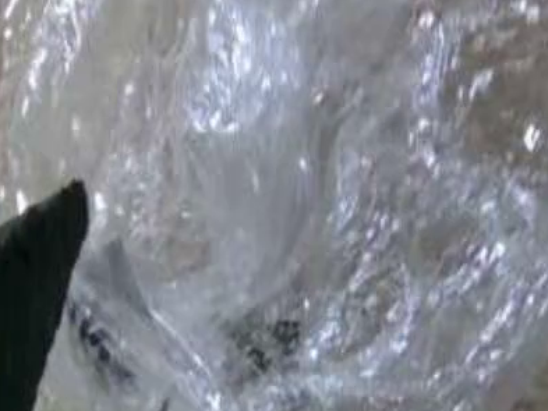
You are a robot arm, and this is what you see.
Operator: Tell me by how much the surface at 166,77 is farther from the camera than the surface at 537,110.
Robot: 1.0 inches
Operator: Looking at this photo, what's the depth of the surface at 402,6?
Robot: 5.8 inches
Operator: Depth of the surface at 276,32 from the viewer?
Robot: 5.9 inches
